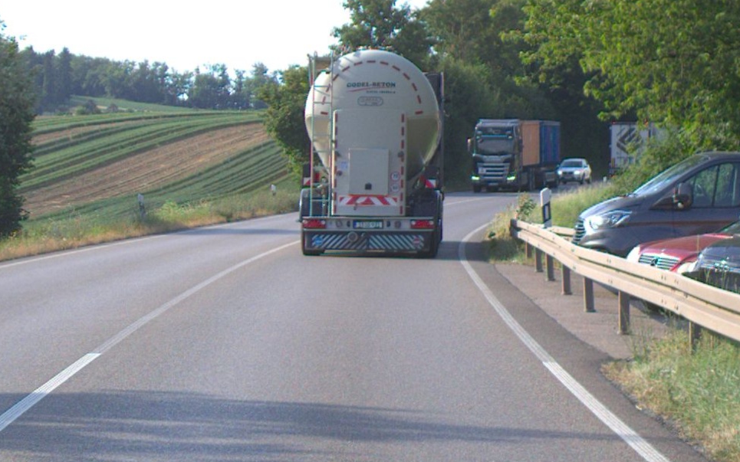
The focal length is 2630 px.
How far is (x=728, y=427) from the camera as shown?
15.6m

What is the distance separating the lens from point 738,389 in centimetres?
1710

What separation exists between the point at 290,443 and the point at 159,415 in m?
1.73

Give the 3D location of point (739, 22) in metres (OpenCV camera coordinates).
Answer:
(5.76, -3.23, 41.19)

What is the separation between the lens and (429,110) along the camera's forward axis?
1853 inches

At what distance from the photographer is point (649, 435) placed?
15651mm

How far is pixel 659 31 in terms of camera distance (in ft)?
140

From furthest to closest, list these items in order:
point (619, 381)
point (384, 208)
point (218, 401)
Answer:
point (384, 208) → point (619, 381) → point (218, 401)

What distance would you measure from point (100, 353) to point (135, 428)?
6089 mm

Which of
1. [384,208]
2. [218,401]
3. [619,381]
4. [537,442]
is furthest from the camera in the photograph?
[384,208]

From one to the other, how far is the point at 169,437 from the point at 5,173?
56.2m

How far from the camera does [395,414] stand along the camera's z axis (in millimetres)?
16601

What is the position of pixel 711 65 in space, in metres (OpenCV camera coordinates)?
(5.51, -2.65, 42.69)

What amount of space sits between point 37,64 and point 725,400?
2172 inches

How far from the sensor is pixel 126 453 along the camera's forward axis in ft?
46.2

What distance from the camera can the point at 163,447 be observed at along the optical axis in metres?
14.6

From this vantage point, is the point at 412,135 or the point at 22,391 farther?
the point at 412,135

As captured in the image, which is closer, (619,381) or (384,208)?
(619,381)

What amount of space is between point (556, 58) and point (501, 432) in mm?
30867

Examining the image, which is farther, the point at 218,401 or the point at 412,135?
the point at 412,135

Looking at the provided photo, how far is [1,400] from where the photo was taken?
17242mm

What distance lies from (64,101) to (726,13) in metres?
30.9

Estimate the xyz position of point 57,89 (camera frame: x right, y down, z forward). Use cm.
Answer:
(-828, -373, 6927)
